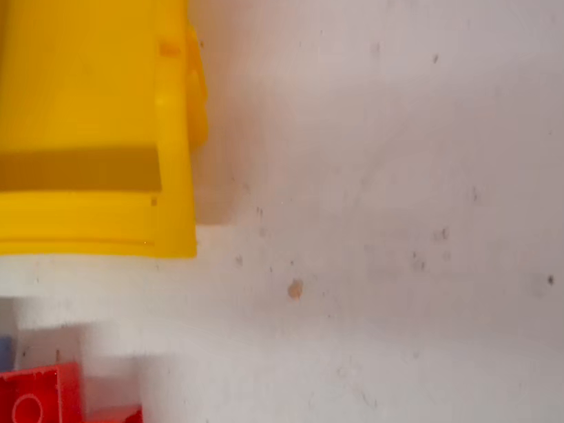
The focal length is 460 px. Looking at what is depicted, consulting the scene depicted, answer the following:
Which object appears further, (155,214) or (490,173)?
(490,173)

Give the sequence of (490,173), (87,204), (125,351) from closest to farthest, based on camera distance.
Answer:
(87,204), (125,351), (490,173)

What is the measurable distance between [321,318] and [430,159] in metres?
0.080

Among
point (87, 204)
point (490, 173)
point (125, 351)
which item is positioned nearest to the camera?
point (87, 204)

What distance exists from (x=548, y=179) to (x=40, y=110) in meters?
0.230

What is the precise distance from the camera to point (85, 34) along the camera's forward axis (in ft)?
0.725

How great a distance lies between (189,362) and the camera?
19.7cm

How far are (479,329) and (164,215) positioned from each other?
13.3 centimetres

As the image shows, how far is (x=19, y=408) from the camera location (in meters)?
0.170

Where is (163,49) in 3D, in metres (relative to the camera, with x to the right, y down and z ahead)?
(-0.038, -0.048, 0.141)

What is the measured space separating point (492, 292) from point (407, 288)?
32 millimetres

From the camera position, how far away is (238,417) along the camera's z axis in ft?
0.638

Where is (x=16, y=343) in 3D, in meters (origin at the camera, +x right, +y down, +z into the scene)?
(-0.122, 0.057, 0.194)

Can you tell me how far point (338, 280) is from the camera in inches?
8.15

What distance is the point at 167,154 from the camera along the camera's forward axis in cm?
15.0

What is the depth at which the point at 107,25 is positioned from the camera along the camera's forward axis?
22.3 cm

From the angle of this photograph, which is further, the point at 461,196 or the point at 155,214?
the point at 461,196

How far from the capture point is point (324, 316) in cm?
20.4

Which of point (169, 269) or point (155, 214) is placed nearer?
point (155, 214)

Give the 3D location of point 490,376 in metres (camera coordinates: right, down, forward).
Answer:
(0.077, 0.060, 0.203)

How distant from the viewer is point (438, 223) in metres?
0.214

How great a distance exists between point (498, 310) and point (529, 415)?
3.7 centimetres

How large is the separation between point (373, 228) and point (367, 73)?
68 mm
